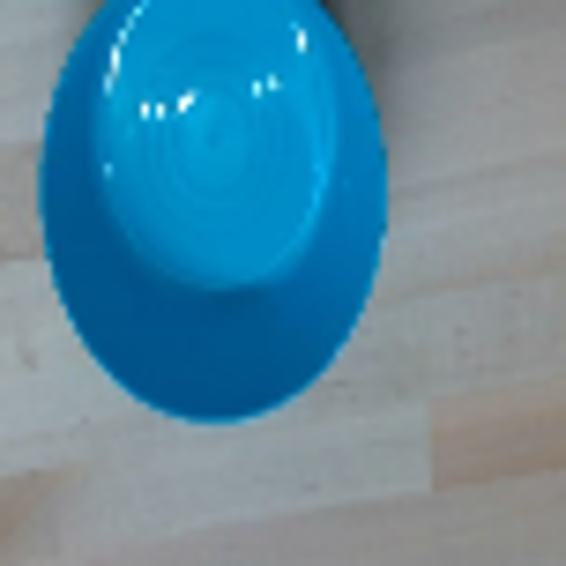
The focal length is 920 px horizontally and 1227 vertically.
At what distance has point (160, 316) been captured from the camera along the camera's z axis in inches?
13.45

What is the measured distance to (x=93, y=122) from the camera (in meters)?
0.329

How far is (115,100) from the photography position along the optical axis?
0.330 m

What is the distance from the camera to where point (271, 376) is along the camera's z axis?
13.22 inches

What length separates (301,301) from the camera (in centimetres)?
34.4

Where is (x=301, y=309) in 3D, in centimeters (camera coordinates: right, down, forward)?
(0.7, 0.7, 34.3)

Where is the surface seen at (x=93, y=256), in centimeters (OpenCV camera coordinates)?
(-7.0, -0.7, 33.3)

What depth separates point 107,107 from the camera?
0.330 meters

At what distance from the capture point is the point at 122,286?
0.340m

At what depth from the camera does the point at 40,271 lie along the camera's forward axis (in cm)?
34.8
